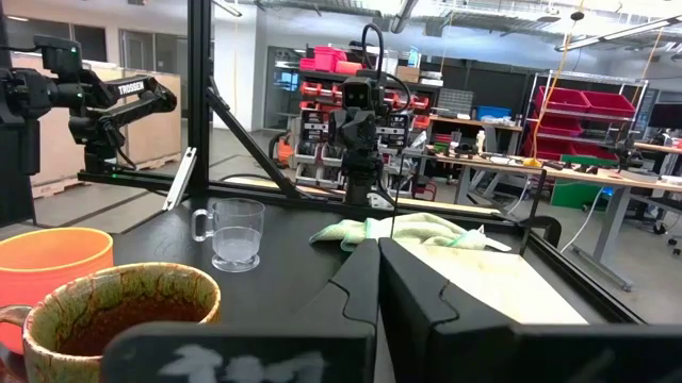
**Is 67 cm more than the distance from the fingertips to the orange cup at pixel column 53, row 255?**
Yep

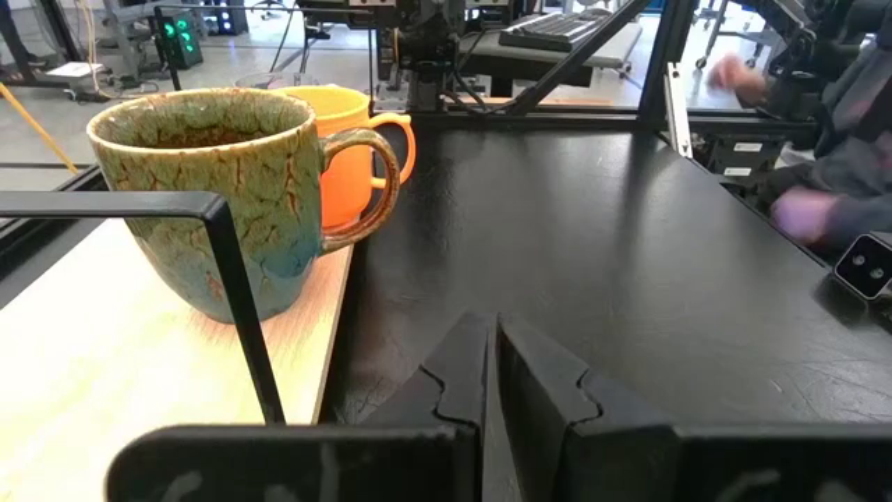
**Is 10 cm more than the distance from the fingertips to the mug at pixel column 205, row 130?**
Nope

